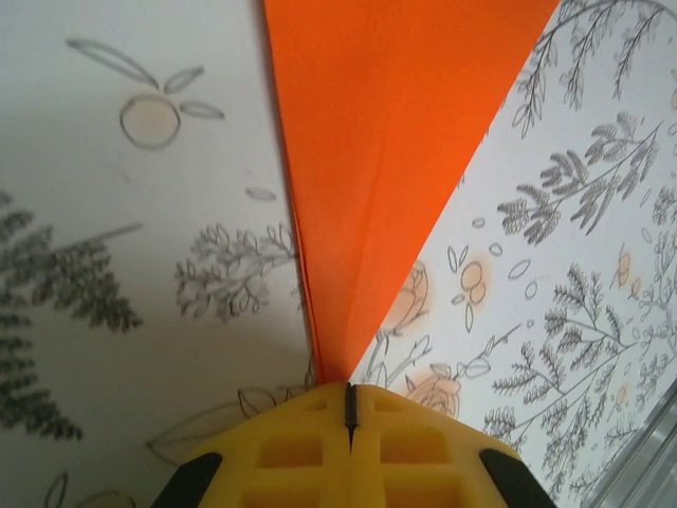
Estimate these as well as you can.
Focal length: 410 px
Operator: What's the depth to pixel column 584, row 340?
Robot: 16.3 centimetres, roughly.
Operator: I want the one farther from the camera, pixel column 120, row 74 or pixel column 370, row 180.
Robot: Pixel column 370, row 180 is farther.
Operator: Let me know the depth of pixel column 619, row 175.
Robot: The depth is 15.5 centimetres.
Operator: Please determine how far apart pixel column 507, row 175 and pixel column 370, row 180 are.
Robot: I get 4.9 centimetres.
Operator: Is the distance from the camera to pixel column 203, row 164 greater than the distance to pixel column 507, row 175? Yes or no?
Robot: No
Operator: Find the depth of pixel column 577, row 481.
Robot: Roughly 18.2 centimetres.
